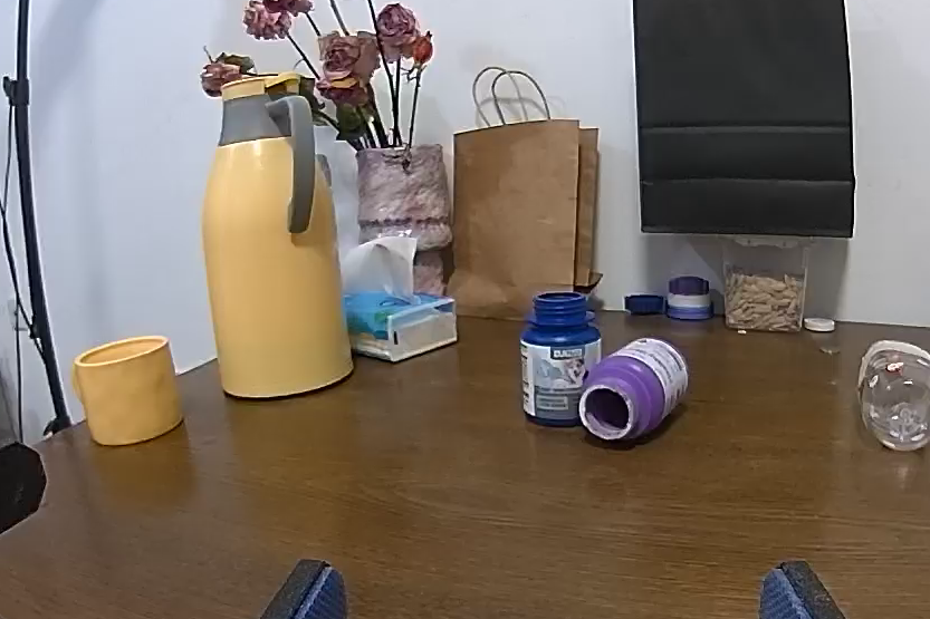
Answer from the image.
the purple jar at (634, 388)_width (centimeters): 6.1
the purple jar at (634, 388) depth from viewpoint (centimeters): 48.3
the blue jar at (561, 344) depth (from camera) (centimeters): 52.2
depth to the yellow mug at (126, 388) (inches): 20.0
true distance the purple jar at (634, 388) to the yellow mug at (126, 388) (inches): 16.7
